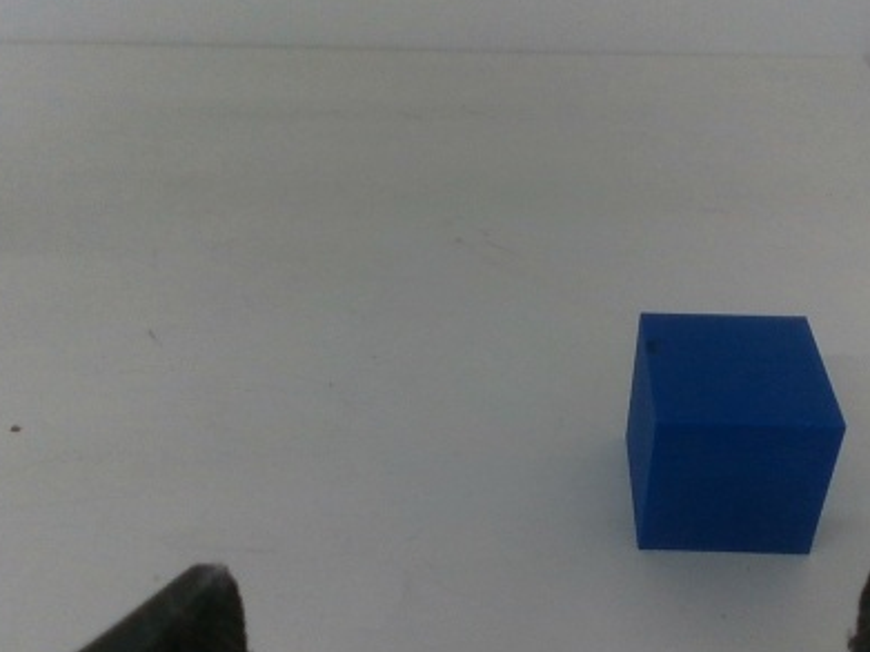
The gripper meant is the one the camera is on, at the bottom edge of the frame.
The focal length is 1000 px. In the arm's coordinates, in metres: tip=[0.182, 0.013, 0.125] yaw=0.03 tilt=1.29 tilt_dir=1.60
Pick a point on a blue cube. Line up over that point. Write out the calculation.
Blue cube: pixel (730, 430)
Going straight down, the gripper lands: below the image
Offset right in the image ≈ 0.057 m
Offset up in the image ≈ 0.131 m
Image right, in the arm's axes = (cos(yaw), sin(yaw)) = (cos(0.03), sin(0.03)) = (1.000, 0.030)
Image up, in the arm's axes = (-sin(yaw), cos(yaw)) = (-0.030, 1.000)
Move = offset right × image right + offset up × image up = 0.057 × (1.000, 0.030) + 0.131 × (-0.030, 1.000) = (0.053, 0.133) m
New position = tip + move = (0.182, 0.013) + (0.053, 0.133) = (0.235, 0.146) m
Distance to move = √(0.053² + 0.133²) = 0.143 m
Lined up to begin with (within 0.02 m)? 0.143 ≥ 0.02, so no
